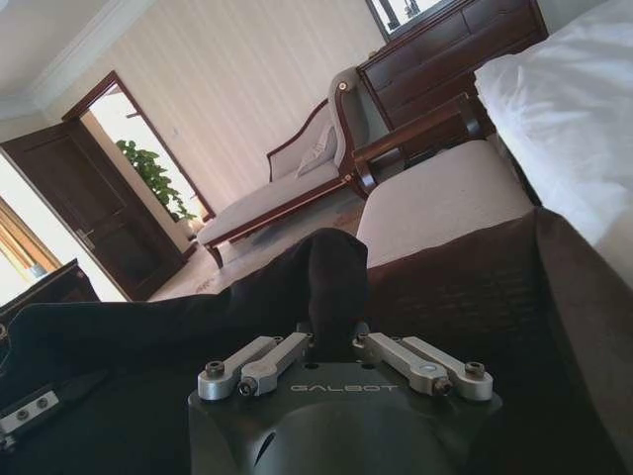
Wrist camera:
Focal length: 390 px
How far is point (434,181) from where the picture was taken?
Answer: 1.219 m
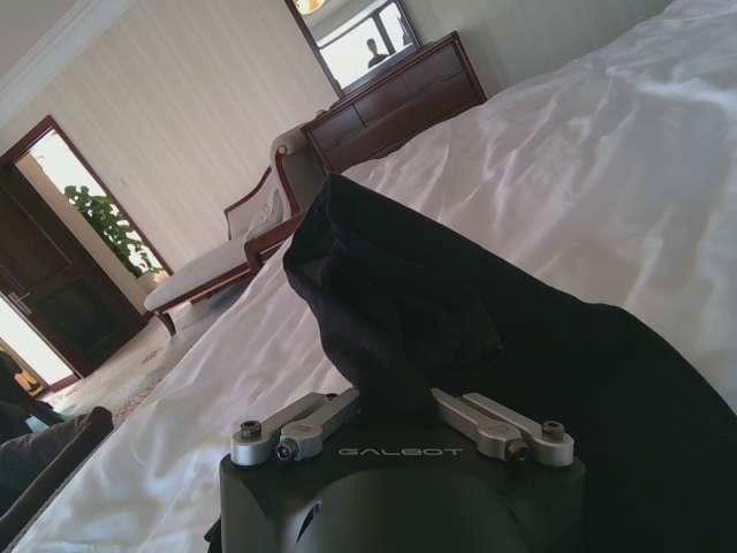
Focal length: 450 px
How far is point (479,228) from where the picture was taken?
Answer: 0.587 m
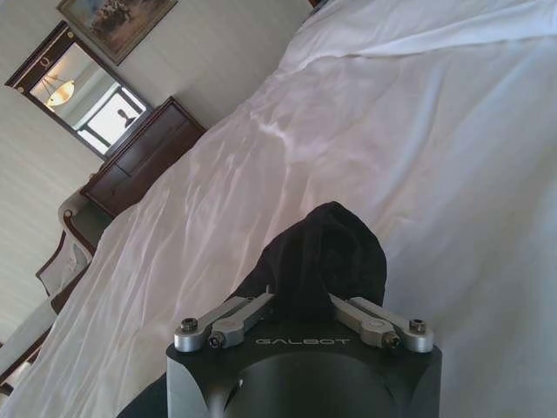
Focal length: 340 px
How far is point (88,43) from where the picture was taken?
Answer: 2.983 m
